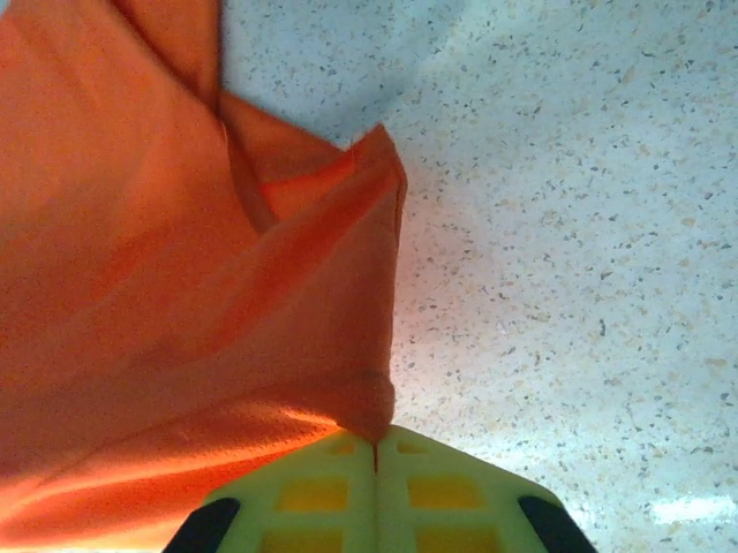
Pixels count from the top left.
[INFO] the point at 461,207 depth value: 0.228 metres
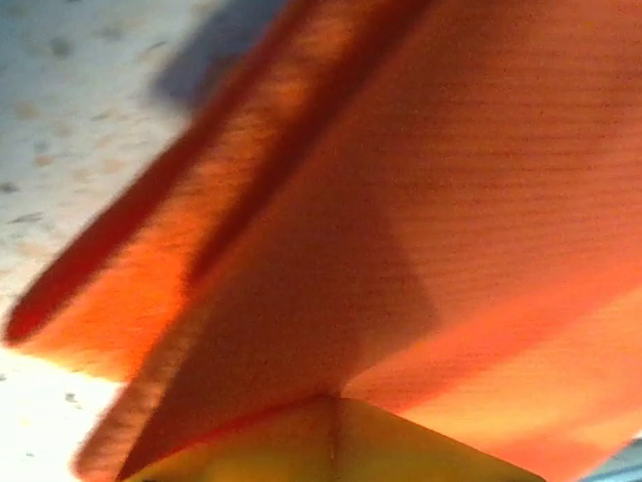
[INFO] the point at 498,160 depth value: 0.083 metres
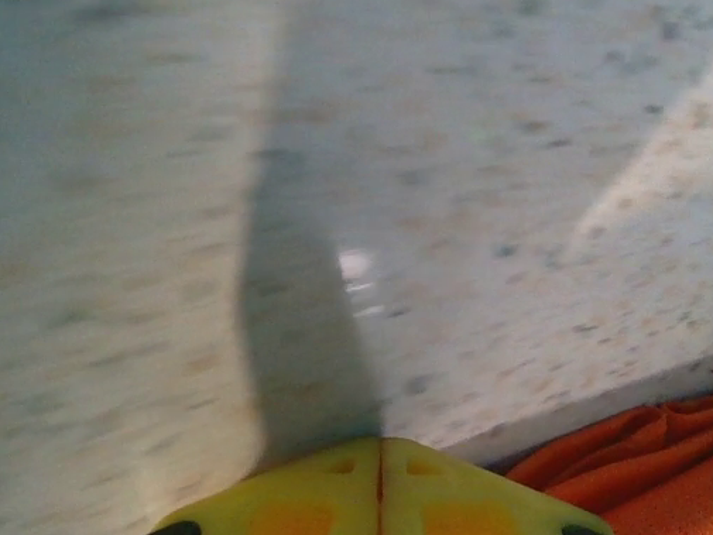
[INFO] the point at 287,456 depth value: 0.083 metres
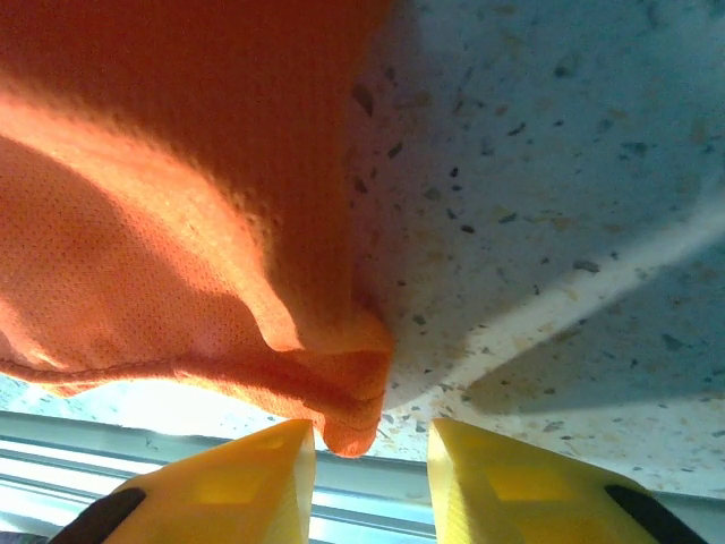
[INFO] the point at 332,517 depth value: 0.145 metres
